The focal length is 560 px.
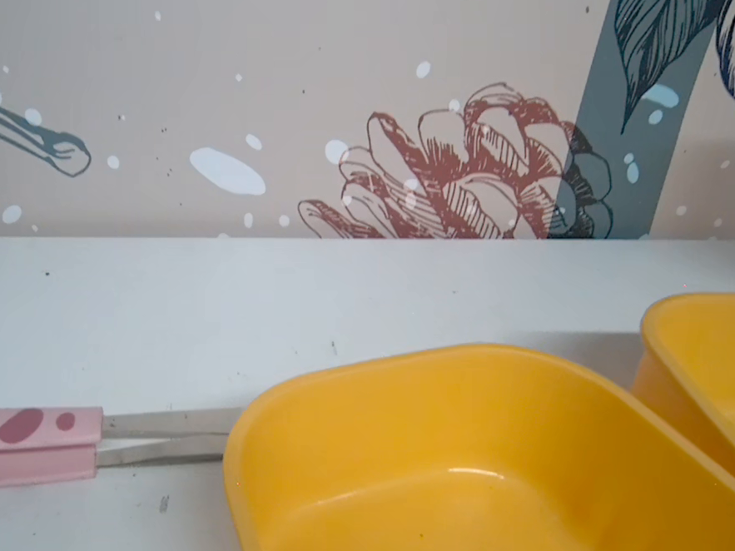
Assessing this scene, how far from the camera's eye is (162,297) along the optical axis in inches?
15.04

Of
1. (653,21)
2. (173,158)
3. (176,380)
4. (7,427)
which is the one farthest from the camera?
(653,21)

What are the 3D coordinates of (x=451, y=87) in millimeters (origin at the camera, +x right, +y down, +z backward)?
(58, -132, -482)

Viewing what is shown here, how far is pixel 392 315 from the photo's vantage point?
0.397m

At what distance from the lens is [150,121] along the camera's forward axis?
437mm

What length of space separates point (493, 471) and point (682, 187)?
1.230ft

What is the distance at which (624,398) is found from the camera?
23.9 centimetres

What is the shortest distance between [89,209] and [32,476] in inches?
10.95

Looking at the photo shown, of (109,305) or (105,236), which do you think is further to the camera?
(105,236)

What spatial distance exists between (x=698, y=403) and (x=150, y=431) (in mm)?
235

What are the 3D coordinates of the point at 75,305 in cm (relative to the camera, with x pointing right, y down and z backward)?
(-20.5, 1.8, -36.2)

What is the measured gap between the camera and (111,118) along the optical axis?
43.0 centimetres

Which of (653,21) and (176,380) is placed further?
(653,21)

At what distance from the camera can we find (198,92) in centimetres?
43.9

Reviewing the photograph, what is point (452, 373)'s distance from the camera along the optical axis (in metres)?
0.252

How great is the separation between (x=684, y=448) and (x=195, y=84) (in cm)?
37.9

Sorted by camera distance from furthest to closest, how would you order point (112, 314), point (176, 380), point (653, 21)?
point (653, 21), point (112, 314), point (176, 380)

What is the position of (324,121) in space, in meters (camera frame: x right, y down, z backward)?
(-0.040, -0.112, -0.469)

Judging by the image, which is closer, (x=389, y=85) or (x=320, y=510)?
(x=320, y=510)

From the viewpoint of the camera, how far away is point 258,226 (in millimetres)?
489

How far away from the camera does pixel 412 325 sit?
0.391 meters

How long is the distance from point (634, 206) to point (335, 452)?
1.340 feet

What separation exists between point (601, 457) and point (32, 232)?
17.53 inches
